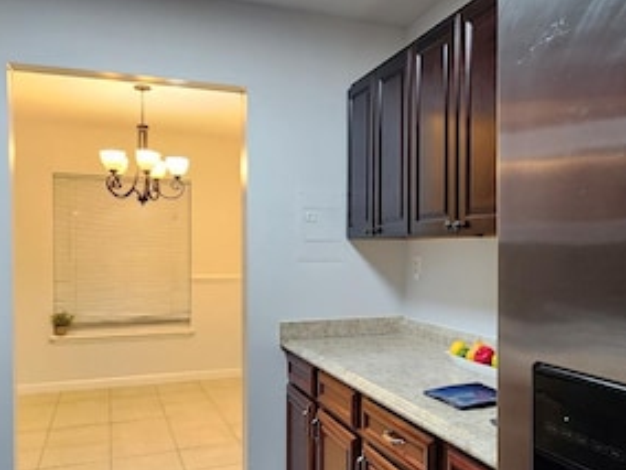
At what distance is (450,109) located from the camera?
1.98m

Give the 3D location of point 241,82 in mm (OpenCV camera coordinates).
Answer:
(-312, -708, 2808)

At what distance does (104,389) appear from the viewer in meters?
5.54

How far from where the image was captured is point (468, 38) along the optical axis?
74.1 inches

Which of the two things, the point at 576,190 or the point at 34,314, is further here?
the point at 34,314

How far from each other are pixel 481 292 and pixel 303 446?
1052mm

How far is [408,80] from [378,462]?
1.43 m

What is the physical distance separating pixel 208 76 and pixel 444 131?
1.24m

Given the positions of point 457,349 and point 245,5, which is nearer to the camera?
point 457,349

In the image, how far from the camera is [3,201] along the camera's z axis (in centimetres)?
251

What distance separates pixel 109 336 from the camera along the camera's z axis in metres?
5.60

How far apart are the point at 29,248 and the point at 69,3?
11.0 ft

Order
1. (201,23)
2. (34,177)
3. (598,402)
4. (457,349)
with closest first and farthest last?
(598,402) → (457,349) → (201,23) → (34,177)

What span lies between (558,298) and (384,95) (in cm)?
182

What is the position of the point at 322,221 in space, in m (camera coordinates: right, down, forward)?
(0.07, -0.06, 2.91)

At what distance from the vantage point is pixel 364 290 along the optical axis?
117 inches

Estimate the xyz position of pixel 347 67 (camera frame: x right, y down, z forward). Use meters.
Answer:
(0.20, -0.84, 2.96)

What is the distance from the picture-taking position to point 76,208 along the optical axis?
5.57 m

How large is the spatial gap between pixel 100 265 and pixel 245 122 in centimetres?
335

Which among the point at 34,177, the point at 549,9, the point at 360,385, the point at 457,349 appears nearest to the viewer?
the point at 549,9

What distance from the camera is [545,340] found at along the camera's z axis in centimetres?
86

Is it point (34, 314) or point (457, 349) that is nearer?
point (457, 349)

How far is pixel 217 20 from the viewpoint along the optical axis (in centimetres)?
278
